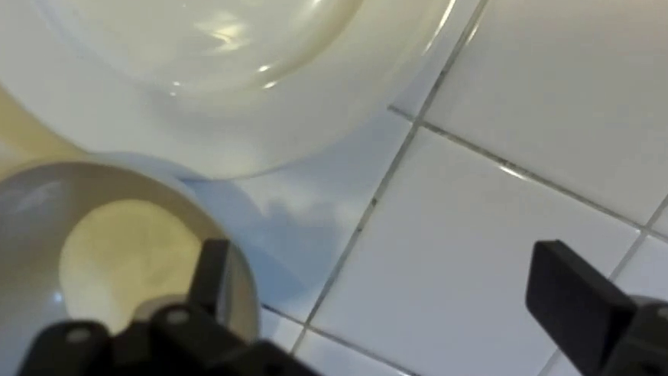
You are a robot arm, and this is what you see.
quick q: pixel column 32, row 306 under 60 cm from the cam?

Yes.

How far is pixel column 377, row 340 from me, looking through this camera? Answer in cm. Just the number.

27.6

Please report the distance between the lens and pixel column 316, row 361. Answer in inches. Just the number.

11.0

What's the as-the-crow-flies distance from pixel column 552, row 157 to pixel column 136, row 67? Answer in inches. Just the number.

7.2

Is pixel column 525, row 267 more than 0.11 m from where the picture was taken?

Yes.

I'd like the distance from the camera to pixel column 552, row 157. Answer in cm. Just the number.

25.2

